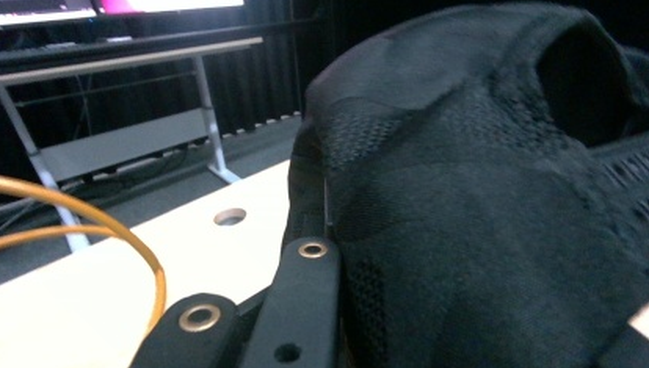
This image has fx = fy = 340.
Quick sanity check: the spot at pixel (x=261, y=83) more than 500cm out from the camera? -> no
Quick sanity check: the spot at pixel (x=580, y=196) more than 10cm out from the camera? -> no
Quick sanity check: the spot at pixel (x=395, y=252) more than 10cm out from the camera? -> no
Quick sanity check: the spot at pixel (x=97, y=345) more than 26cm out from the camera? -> yes
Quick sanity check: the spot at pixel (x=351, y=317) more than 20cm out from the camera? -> no
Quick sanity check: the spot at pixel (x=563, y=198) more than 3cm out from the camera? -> yes
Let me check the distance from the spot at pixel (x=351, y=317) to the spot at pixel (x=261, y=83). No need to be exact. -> approx 257cm
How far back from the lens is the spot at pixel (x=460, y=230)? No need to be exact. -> That's 6cm.
